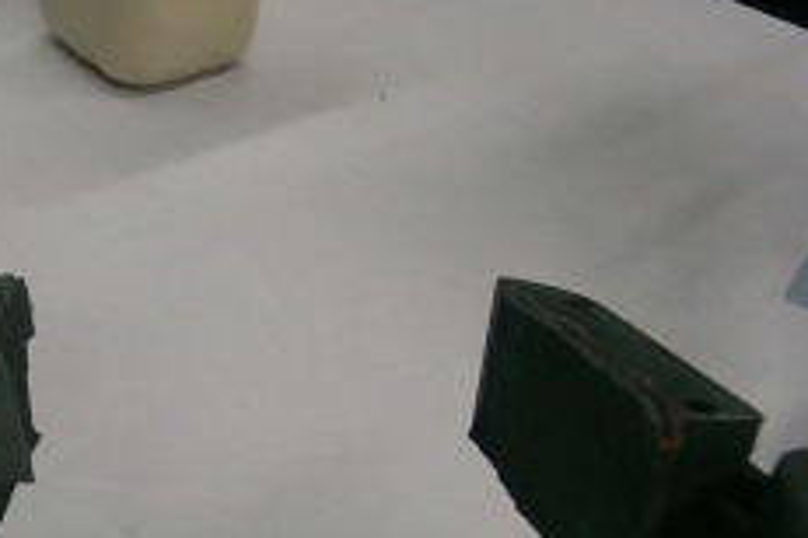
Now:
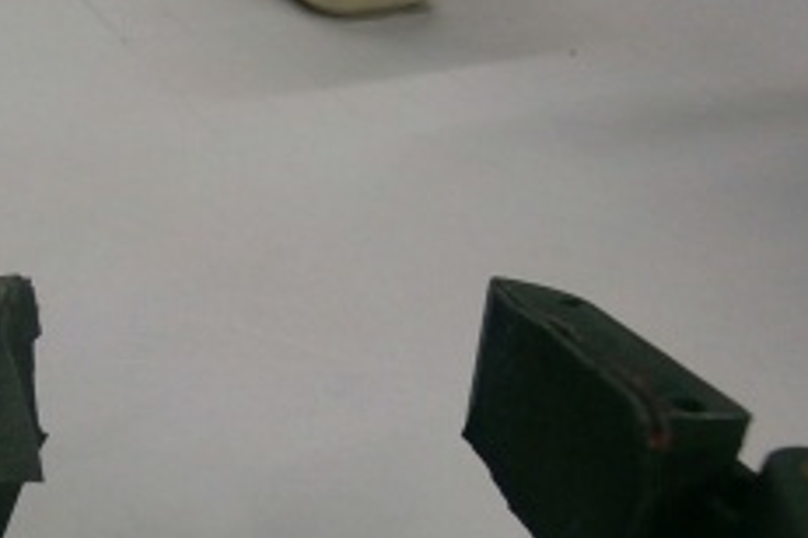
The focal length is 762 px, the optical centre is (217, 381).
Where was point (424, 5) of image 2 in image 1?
[235, 63]
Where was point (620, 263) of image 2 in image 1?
[418, 332]
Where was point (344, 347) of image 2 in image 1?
[139, 477]
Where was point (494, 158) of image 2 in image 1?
[299, 231]
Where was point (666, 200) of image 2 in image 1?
[465, 252]
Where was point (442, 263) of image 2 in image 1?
[242, 363]
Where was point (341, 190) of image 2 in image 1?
[142, 295]
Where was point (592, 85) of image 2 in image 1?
[400, 130]
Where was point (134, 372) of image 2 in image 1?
out of view
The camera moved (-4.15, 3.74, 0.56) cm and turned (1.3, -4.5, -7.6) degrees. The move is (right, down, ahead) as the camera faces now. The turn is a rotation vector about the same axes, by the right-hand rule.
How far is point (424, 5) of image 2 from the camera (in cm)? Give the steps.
Same point in image 1: (235, 63)
Lens distortion: small
With the camera's turn undone = (235, 63) rotated by (-1.3, 4.5, 7.6) degrees = (335, 90)
Shift in x = 335 - 424 = -89 px
Pixels from centre = 335 - 217 = 118 px
Depth = (focal length × move right - pixels from centre × move ahead) / shift = (762 × (-4.15) - 118 × 0.56) / (-89) = (-3162.3 - 66.08) / (-89) = -3228.38 / (-89) = 36.3 cm
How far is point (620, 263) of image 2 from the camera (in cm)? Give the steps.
Same point in image 1: (418, 332)
Lens distortion: small
With the camera's turn undone = (418, 332) rotated by (-1.3, 4.5, 7.6) degrees = (487, 380)
Shift in x = 487 - 620 = -133 px
Pixels from centre = 487 - 217 = 270 px
Depth = (focal length × move right - pixels from centre × move ahead) / shift = (762 × (-4.15) - 270 × 0.56) / (-133) = (-3162.3 - 151.2) / (-133) = -3313.5 / (-133) = 24.9 cm
